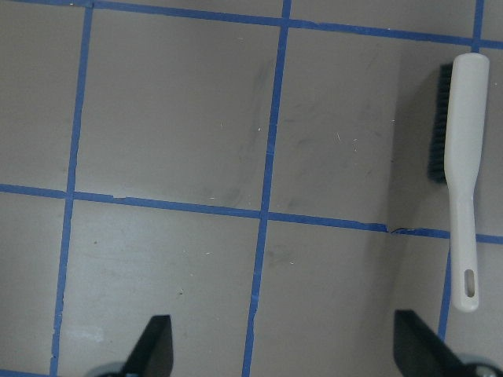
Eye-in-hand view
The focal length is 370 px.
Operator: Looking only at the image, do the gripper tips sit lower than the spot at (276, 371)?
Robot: No.
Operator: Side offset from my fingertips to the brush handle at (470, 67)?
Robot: 22.2 centimetres to the right, approximately.
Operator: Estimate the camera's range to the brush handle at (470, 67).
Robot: Estimated at 39.5 centimetres.
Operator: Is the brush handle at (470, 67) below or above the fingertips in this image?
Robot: The brush handle at (470, 67) appears above the fingertips in the image.
